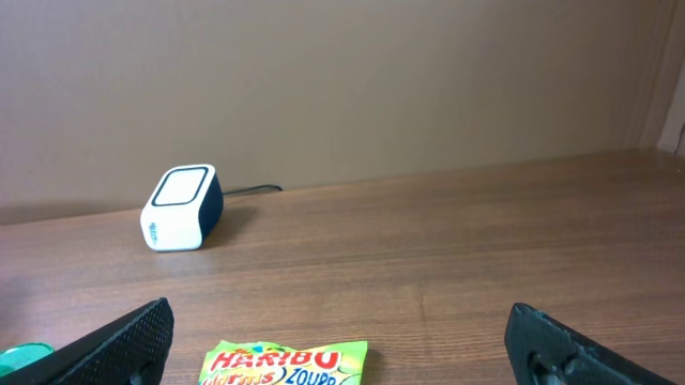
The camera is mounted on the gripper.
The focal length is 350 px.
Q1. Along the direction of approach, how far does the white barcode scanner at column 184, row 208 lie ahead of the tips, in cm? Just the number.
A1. 35.5

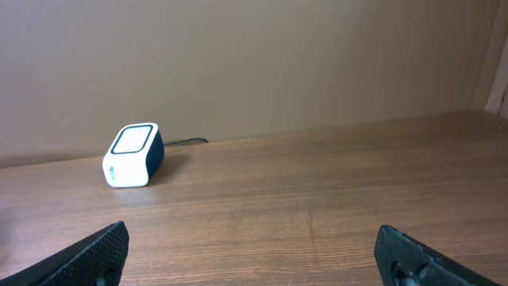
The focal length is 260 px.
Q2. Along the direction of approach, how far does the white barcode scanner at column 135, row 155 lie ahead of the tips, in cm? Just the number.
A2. 35.4

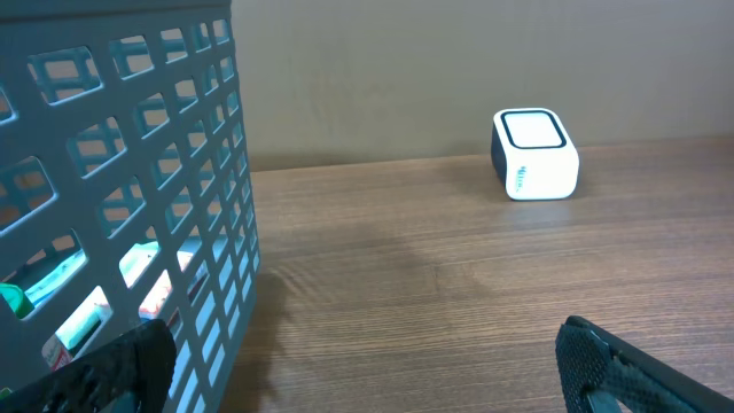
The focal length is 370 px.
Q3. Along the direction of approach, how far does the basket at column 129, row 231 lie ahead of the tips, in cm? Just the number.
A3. 6.0

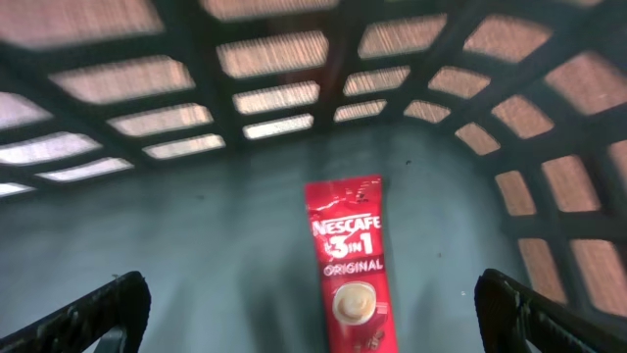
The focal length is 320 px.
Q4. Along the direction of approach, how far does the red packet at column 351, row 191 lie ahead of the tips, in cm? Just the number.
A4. 6.4

